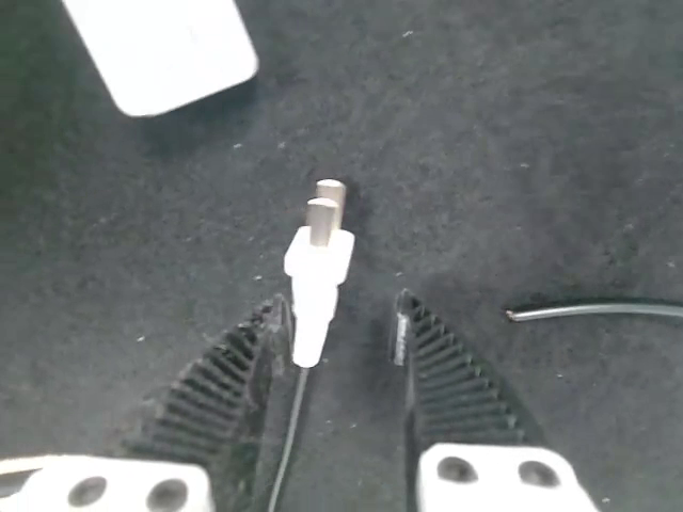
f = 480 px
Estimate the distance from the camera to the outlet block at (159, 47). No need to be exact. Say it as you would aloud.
eleven centimetres

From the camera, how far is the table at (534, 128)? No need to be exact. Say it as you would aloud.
thirteen centimetres

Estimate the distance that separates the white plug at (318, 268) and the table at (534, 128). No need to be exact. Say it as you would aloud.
seven centimetres

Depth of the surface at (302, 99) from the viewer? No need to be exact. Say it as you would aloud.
twelve centimetres

